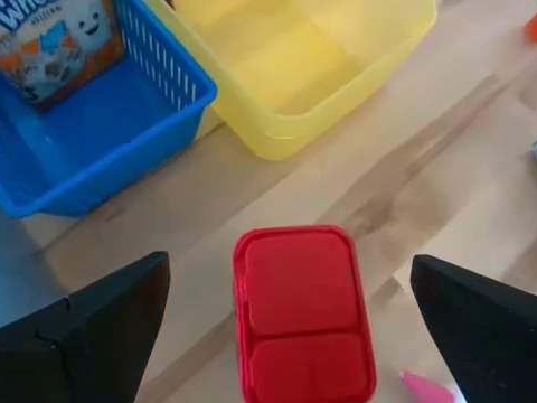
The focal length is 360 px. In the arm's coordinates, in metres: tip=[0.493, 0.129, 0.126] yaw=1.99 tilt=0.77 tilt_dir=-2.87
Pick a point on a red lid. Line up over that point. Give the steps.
Red lid: pixel (307, 364)
Going straight down, the gripper lands at: (280, 282)
Offset right in the image ≈ 0.009 m
Offset up in the image ≈ -0.027 m
Image right, in the arm's axes = (cos(yaw), sin(yaw)) = (cos(1.99), sin(1.99)) = (-0.407, 0.913)
Image up, in the arm's axes = (-sin(yaw), cos(yaw)) = (-0.913, -0.407)
Move = offset right · image right + offset up · image up = 0.009 · (-0.407, 0.913) + (-0.027) · (-0.913, -0.407) = (0.021, 0.019) m
New position = tip + move = (0.493, 0.129) + (0.021, 0.019) = (0.514, 0.148) m
Distance to move = √(0.021² + 0.019²) = 0.028 m
Lined up already (within 0.02 m)? 0.028 ≥ 0.02, so no
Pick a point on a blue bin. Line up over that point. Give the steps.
Blue bin: pixel (56, 158)
Going straight down, the gripper lands at: (280, 282)
Offset right in the image ≈ -0.123 m
Offset up in the image ≈ 0.089 m
Image right, in the arm's axes = (cos(yaw), sin(yaw)) = (cos(1.99), sin(1.99)) = (-0.407, 0.913)
Image up, in the arm's axes = (-sin(yaw), cos(yaw)) = (-0.913, -0.407)
Move = offset right · image right + offset up · image up = -0.123 · (-0.407, 0.913) + 0.089 · (-0.913, -0.407) = (-0.031, -0.149) m
New position = tip + move = (0.493, 0.129) + (-0.031, -0.149) = (0.462, -0.020) m
Distance to move = √((-0.031)² + (-0.149)²) = 0.152 m
Lined up already (within 0.02 m)? 0.152 ≥ 0.02, so no
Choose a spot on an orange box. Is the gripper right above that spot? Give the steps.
Orange box: pixel (48, 39)
Going straight down, the gripper lands at: (280, 282)
Offset right in the image ≈ -0.120 m
Offset up in the image ≈ 0.134 m
Image right, in the arm's axes = (cos(yaw), sin(yaw)) = (cos(1.99), sin(1.99)) = (-0.407, 0.913)
Image up, in the arm's axes = (-sin(yaw), cos(yaw)) = (-0.913, -0.407)
Move = offset right · image right + offset up · image up = -0.120 · (-0.407, 0.913) + 0.134 · (-0.913, -0.407) = (-0.074, -0.164) m
New position = tip + move = (0.493, 0.129) + (-0.074, -0.164) = (0.419, -0.035) m
Distance to move = √((-0.074)² + (-0.164)²) = 0.180 m
Lined up (within 0.02 m)? 0.180 ≥ 0.02, so no
